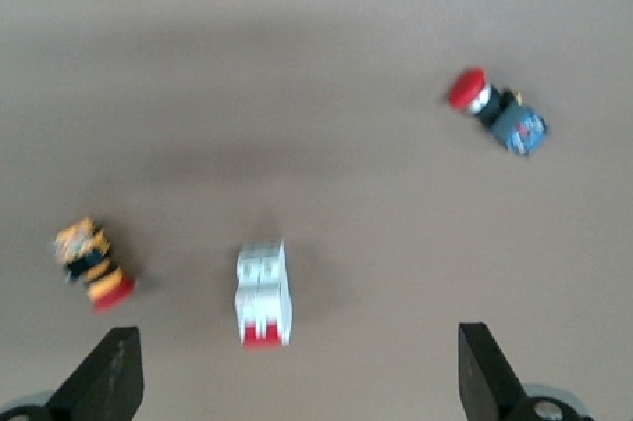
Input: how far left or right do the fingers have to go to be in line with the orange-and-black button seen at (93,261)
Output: It's 19.4 centimeters left.
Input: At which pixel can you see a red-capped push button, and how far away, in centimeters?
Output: (500,111), 43.4 centimeters
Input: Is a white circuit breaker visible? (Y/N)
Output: Y
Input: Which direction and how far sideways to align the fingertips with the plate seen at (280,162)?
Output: I can't see the plate here.
